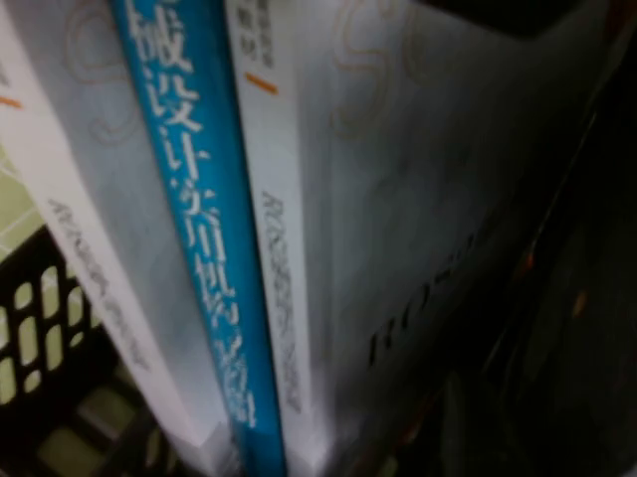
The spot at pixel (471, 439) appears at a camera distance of 3.4 inches.
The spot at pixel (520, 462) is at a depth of 3.2 inches.
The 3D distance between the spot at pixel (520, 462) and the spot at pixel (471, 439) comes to 0.3 inches.
